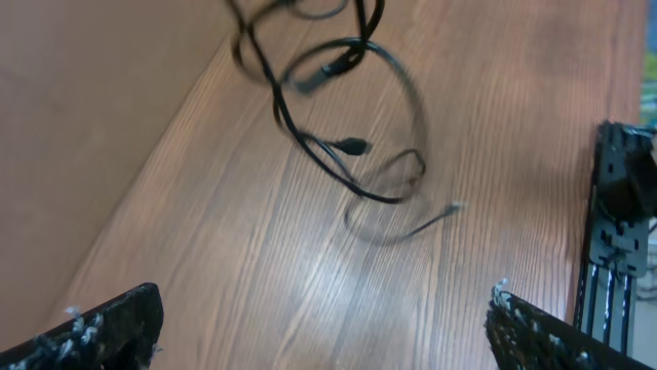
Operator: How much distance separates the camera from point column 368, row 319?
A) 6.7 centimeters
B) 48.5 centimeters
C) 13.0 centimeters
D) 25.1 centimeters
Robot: B
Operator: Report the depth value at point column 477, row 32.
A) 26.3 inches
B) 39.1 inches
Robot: A
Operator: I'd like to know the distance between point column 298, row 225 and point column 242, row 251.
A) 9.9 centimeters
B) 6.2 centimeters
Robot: A
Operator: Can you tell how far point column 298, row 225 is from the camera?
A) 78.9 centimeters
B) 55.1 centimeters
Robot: B
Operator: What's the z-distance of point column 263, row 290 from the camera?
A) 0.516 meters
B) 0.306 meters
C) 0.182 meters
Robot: A
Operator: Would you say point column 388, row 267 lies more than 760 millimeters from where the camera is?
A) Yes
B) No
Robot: B
